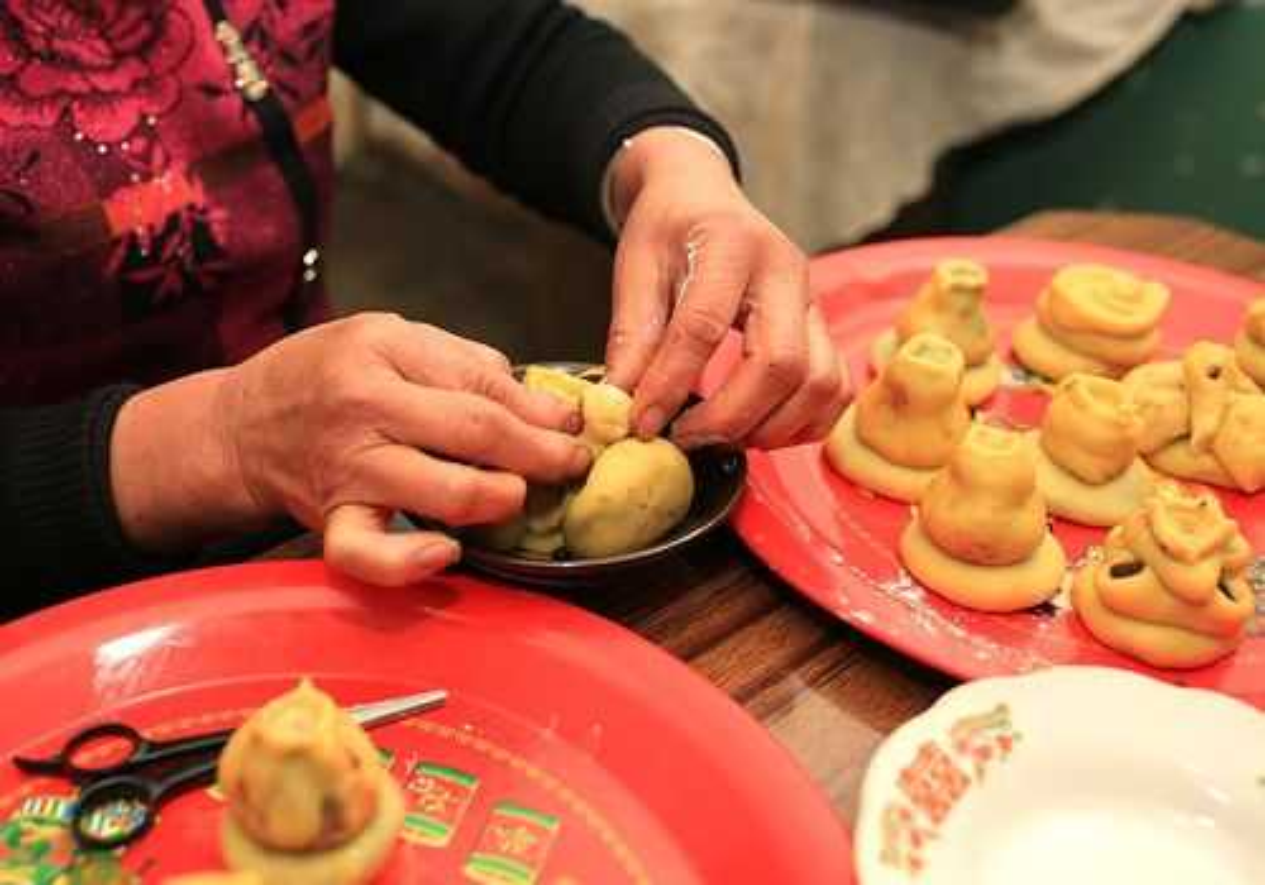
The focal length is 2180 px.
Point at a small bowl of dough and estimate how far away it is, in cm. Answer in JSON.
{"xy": [608, 499], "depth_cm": 80.2}
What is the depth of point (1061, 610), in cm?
83.4
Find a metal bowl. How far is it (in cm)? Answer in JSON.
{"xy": [694, 527], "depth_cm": 82.1}
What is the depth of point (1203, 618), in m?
0.79
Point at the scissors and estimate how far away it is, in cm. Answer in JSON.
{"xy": [160, 769], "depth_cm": 72.6}
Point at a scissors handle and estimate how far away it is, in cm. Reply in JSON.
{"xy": [122, 759], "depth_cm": 73.0}
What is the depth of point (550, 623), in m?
0.79
